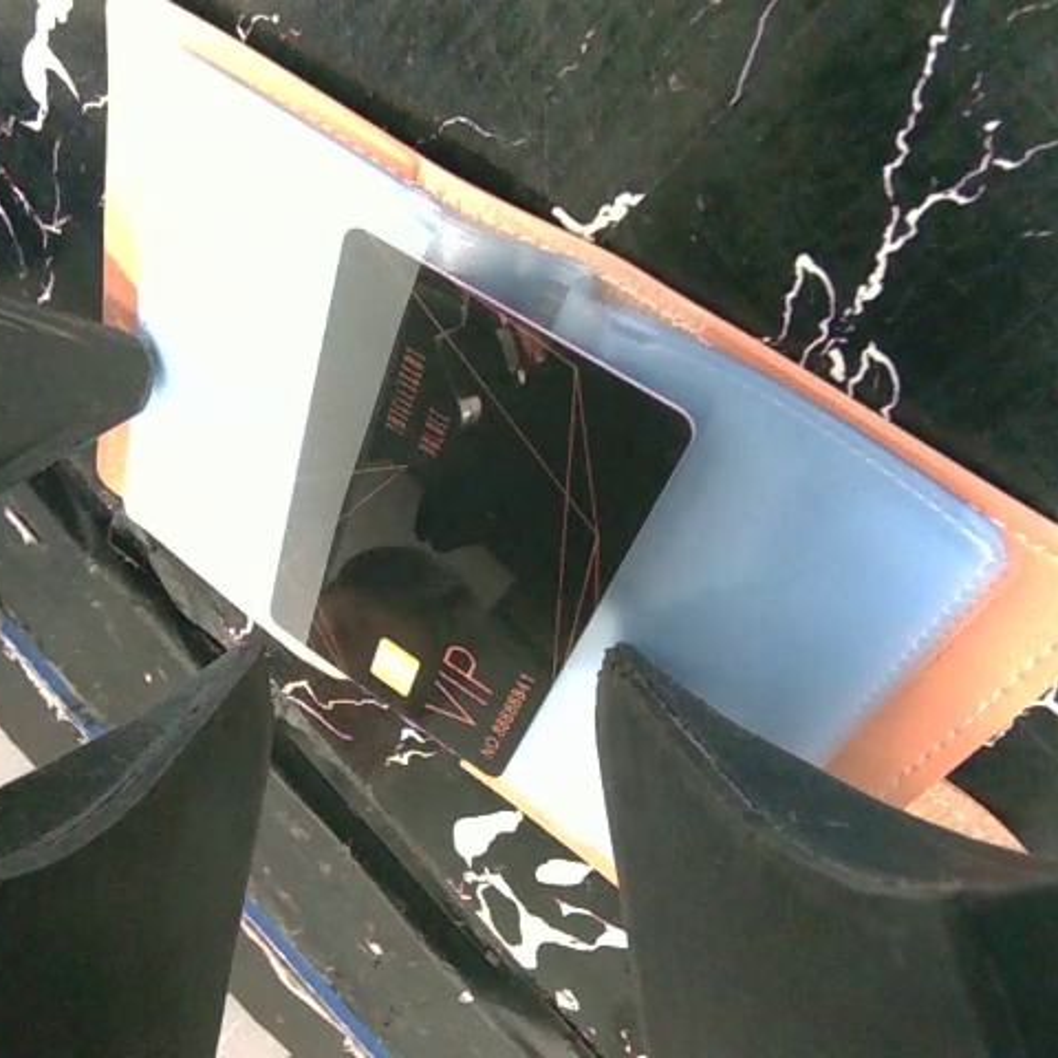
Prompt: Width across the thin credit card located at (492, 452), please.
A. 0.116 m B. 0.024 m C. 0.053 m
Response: C

